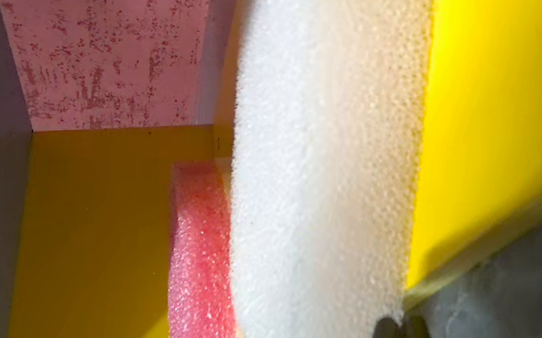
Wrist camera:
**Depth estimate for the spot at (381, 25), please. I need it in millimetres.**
The spot at (381, 25) sits 89 mm from the camera.

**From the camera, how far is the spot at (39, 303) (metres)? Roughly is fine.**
The spot at (39, 303) appears at a camera distance of 0.35 m.

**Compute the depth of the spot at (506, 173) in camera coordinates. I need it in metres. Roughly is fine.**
The distance from the camera to the spot at (506, 173) is 0.08 m.

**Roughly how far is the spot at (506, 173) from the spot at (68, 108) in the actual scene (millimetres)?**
The spot at (506, 173) and the spot at (68, 108) are 670 mm apart.

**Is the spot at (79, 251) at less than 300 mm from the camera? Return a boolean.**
False

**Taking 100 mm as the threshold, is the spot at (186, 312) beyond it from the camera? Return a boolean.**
True

